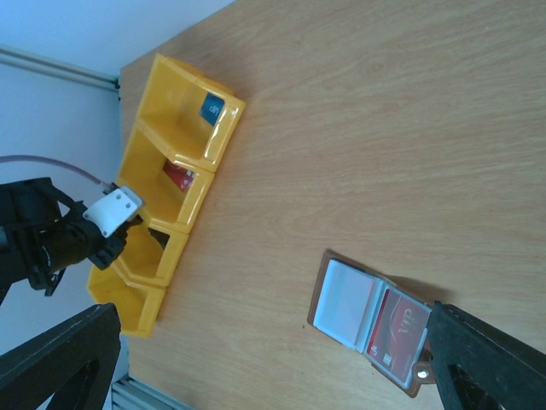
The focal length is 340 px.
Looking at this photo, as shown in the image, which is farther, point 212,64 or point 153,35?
point 153,35

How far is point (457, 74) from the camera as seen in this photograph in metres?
0.34

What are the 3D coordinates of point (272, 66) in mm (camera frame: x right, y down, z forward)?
(3, -200, 491)

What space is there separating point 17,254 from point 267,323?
1.095 ft

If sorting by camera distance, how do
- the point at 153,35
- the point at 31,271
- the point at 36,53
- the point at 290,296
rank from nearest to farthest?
the point at 31,271, the point at 290,296, the point at 153,35, the point at 36,53

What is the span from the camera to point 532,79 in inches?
11.98

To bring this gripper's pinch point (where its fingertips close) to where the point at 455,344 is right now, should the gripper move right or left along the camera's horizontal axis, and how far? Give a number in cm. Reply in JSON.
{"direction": "right", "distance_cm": 4.4}

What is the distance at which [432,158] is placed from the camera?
35.8 centimetres

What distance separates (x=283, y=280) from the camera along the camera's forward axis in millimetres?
482

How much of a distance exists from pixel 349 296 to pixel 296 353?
129 mm

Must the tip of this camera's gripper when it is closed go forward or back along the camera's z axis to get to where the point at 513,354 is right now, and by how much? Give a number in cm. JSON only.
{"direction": "back", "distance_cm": 3.2}

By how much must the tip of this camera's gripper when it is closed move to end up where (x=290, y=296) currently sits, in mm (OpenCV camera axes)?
(28, 99, 379)

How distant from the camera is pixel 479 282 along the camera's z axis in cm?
33.1

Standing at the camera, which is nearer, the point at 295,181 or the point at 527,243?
the point at 527,243

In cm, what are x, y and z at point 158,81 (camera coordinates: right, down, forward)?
(-18.9, -20.3, 56.2)

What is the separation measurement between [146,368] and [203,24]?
2.279 feet

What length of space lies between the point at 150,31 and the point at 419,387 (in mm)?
696

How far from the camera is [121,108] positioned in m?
0.77

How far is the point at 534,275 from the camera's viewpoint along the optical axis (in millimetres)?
305

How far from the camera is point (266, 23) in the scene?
498mm

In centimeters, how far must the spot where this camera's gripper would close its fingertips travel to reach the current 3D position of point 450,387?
4.7

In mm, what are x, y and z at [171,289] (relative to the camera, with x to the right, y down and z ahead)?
(-193, 168, 651)

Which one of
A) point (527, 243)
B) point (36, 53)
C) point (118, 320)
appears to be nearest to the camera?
point (118, 320)

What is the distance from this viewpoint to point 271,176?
0.49 metres

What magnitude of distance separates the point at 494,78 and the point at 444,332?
332 mm

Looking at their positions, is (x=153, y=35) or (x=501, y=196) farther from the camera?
(x=153, y=35)

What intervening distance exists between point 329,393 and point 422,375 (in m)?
0.15
